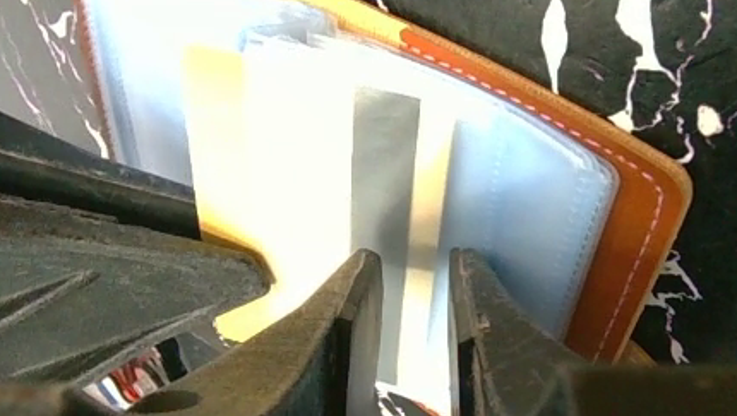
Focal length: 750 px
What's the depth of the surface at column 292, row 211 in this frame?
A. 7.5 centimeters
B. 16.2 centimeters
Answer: B.
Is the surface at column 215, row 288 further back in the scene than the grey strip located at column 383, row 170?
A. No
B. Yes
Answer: B.
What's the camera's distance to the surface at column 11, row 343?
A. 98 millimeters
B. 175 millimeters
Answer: B.
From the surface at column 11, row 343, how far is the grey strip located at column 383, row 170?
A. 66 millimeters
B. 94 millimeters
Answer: B.
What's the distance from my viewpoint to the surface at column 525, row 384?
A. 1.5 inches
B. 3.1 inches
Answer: B.
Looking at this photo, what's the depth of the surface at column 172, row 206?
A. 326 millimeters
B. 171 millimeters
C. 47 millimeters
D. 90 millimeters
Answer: B.
